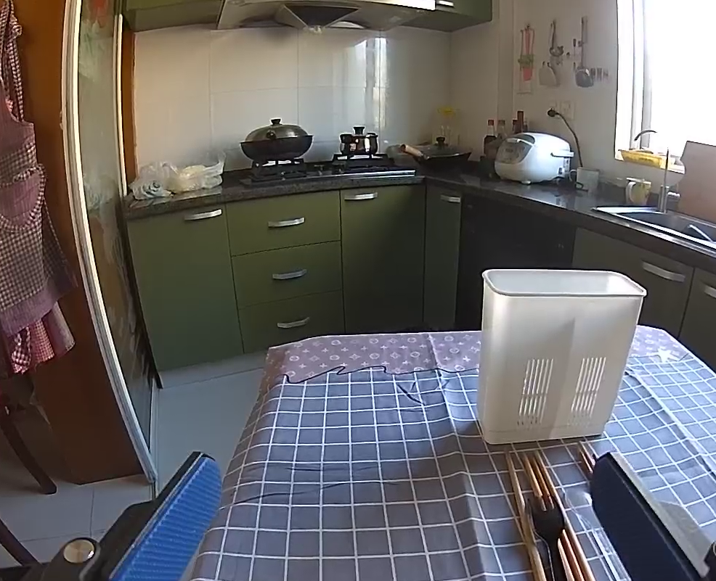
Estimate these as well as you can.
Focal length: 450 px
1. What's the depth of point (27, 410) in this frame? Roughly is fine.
About 4 feet from the camera.
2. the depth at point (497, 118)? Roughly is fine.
I'd say 7 feet.
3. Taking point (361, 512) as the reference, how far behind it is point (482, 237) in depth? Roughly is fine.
It's 4 feet deeper.
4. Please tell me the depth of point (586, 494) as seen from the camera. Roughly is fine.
1 foot, roughly.
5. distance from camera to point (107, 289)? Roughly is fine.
4 feet or so.
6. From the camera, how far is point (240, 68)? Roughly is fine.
7 feet from the camera.
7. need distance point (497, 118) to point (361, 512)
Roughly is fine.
Looks like 7 feet.
